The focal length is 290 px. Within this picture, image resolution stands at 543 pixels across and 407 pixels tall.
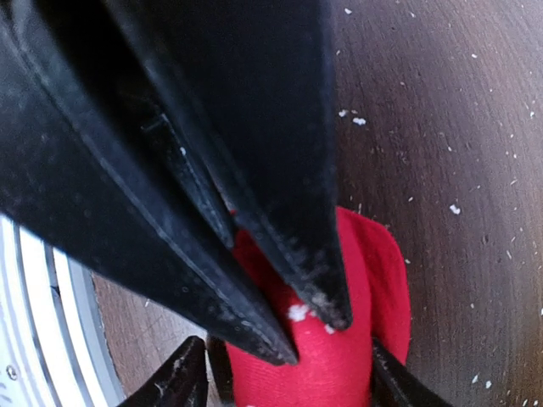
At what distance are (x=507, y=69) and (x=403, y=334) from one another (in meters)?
0.131

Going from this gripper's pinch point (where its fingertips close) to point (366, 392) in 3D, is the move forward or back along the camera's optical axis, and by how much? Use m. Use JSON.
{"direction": "back", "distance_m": 0.025}

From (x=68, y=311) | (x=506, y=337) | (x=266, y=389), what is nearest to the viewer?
(x=266, y=389)

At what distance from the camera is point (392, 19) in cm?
10.7

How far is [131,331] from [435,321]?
0.406 ft

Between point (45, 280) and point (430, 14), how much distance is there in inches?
9.21

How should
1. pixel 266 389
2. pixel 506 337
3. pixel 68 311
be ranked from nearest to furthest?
pixel 266 389 < pixel 506 337 < pixel 68 311

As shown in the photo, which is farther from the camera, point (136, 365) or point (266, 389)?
point (136, 365)

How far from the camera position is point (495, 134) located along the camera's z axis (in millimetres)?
97

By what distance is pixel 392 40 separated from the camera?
0.106 meters

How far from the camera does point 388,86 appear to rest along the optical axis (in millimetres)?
104

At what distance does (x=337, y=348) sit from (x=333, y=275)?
2.4cm

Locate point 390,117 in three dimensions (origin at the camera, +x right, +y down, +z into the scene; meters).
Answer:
(0.045, -0.033, 0.103)

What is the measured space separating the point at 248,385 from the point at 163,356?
0.058 m

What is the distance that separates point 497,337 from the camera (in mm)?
87

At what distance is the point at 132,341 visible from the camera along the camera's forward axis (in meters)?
0.103

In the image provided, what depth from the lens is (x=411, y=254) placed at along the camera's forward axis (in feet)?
0.316

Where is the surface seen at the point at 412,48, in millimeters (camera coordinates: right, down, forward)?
(61, -67, 105)

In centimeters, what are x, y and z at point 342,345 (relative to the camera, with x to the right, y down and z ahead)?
(1.6, 3.4, 6.2)

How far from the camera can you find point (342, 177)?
10.2cm

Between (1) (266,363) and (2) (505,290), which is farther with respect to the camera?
(2) (505,290)

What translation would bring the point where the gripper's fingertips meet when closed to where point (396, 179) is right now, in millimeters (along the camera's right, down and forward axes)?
(43, -63, 8)

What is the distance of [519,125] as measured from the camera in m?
0.096

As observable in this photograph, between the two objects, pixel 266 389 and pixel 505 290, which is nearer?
pixel 266 389

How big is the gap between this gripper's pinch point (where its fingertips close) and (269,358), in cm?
3.9

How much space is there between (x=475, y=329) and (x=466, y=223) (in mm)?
44

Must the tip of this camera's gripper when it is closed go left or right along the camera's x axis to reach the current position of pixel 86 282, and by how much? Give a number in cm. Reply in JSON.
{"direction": "left", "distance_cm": 9.0}
